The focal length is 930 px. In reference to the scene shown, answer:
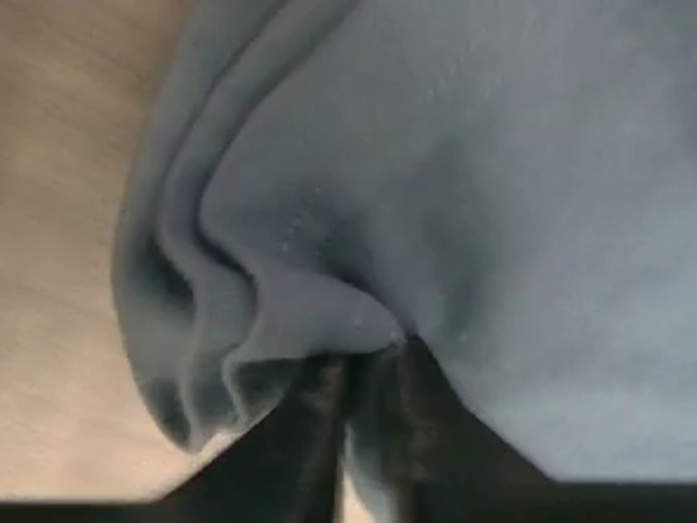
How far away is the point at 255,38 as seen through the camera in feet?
0.423

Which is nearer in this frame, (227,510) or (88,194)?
(227,510)

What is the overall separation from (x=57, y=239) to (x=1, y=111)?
21mm

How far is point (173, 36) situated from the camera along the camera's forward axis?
0.127m

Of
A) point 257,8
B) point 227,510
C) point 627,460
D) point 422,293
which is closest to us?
point 227,510

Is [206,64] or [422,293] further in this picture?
[422,293]

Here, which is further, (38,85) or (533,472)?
(38,85)

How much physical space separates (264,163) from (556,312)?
0.055 metres

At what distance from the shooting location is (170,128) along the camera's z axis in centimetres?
13.2

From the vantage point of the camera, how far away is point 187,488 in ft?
0.283

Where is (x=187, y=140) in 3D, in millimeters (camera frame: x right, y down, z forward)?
(-23, -17, 133)

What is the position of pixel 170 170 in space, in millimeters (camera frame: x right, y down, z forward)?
(-26, -13, 135)

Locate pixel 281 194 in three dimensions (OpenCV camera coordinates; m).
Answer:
(-0.010, -0.010, 0.139)

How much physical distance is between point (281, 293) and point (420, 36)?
43mm

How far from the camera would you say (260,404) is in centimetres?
14.4

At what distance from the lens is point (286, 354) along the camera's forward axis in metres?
0.139

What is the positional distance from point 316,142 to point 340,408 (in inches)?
1.70

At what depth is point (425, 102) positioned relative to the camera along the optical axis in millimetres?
136

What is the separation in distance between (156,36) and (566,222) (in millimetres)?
69

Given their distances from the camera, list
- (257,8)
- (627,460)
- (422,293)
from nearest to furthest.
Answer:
(257,8) < (422,293) < (627,460)

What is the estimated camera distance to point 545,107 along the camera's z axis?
0.454ft

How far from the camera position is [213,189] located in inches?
5.38

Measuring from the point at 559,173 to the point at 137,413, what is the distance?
79 millimetres
